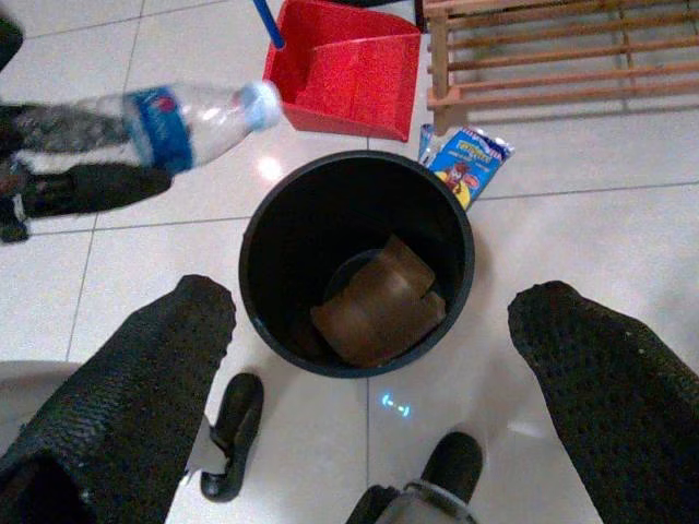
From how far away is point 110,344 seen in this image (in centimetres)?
7.3

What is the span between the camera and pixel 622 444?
0.07 metres

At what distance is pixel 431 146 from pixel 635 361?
2.442 ft

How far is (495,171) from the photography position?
0.73 m

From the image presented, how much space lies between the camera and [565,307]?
87 mm

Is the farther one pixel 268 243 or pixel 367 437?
pixel 367 437

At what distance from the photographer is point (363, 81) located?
0.85m

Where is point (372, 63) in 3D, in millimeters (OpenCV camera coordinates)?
(49, -380, 851)

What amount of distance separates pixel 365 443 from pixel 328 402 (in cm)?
8.4

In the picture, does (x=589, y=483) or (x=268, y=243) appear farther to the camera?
(x=268, y=243)

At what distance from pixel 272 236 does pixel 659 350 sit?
0.51 metres

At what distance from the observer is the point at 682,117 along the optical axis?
2.261 ft

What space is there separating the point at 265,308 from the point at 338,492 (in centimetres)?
32.2

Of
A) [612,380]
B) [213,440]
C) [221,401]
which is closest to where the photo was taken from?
[612,380]

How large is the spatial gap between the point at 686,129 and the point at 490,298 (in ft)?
1.34

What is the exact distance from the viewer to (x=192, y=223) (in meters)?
0.86

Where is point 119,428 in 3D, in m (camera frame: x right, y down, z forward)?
(-0.032, 0.024, 0.061)

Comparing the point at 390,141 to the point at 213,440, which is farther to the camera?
the point at 390,141

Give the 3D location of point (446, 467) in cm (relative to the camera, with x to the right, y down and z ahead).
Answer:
(13.3, 28.3, 59.2)

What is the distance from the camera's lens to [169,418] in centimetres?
7.3

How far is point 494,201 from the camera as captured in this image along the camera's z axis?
724mm

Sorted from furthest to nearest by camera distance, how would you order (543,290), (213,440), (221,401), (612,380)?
(221,401)
(213,440)
(543,290)
(612,380)

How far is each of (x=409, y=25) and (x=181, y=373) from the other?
0.90 m
